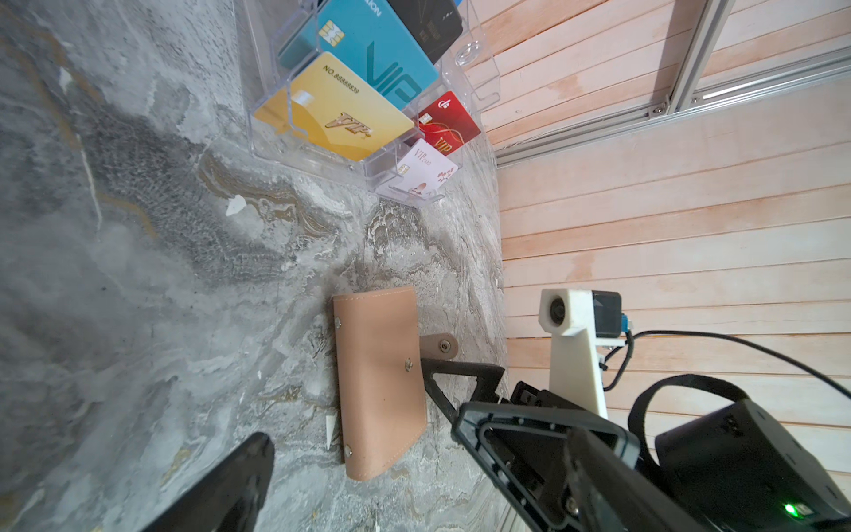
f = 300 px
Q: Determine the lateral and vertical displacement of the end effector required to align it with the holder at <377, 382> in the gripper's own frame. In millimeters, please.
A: Left by 23 mm; down by 54 mm
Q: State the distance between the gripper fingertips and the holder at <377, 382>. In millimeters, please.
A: About 98 mm
